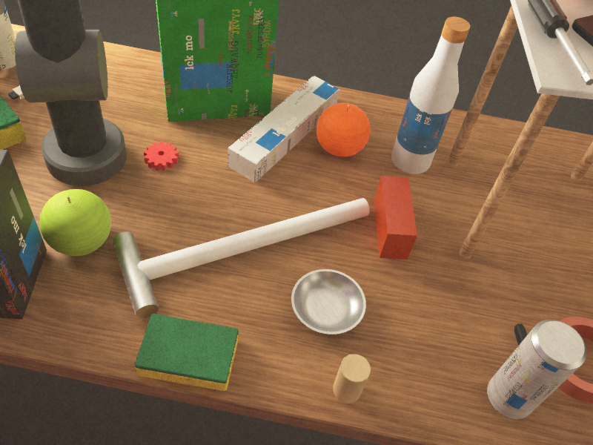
The box at 281,129 has a depth from the camera of 86.3 cm.
The straight-line distance between the bottle at 431,101 and the gear at 161,156 is 37.4 cm.
The z-distance from the camera to the block at 394,218 is 76.2 cm.
The camera's distance to the gear at 161,156 comes out to 84.6 cm.
Looking through the camera, the bottle at 431,101 is about 78.3 cm away.
The surface at 66,300 lies at roughly 70.5 cm from the camera.
The distance of the box at 281,129 from the block at 394,218 is about 21.8 cm.
From the viewpoint of this photo, the surface at 580,64 is 56.4 cm away.
